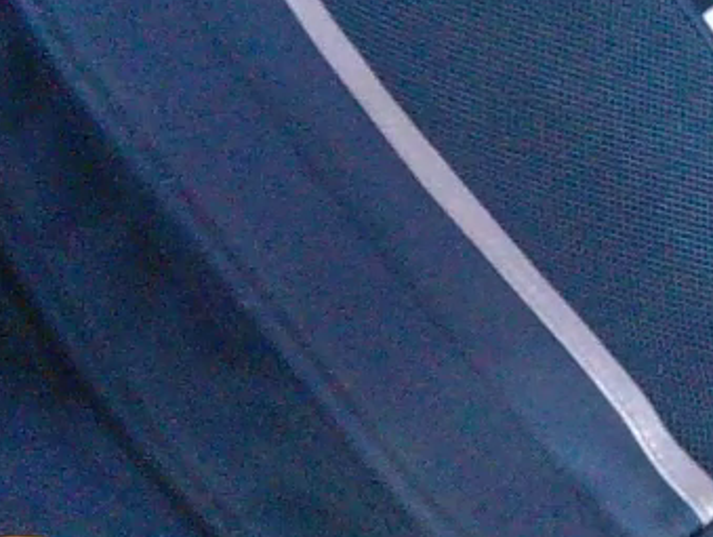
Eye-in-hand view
### distance from camera to the point at (552, 430)?
Options: 9.3 centimetres | 18.3 centimetres | 4.7 centimetres
18.3 centimetres

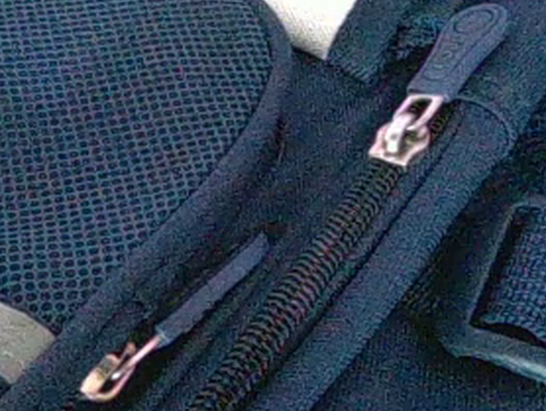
### distance from camera to the point at (24, 152)?
Options: 24.6 centimetres | 13.9 centimetres
13.9 centimetres

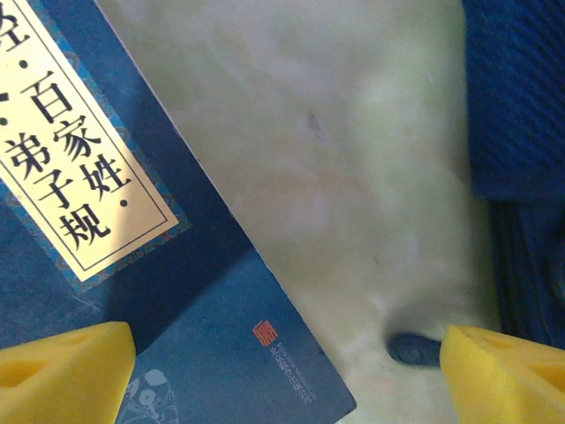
### distance from camera to the point at (476, 23)?
Options: 11.5 centimetres | 5.6 centimetres | 2.7 centimetres | 23.6 centimetres
11.5 centimetres

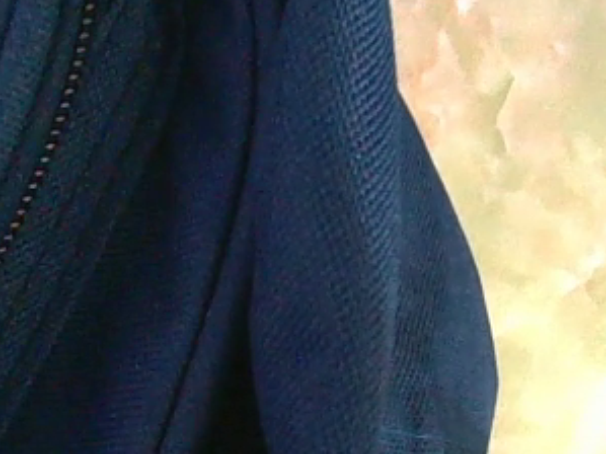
### distance from camera to the point at (598, 173)?
Options: 26.5 centimetres | 12.3 centimetres
26.5 centimetres

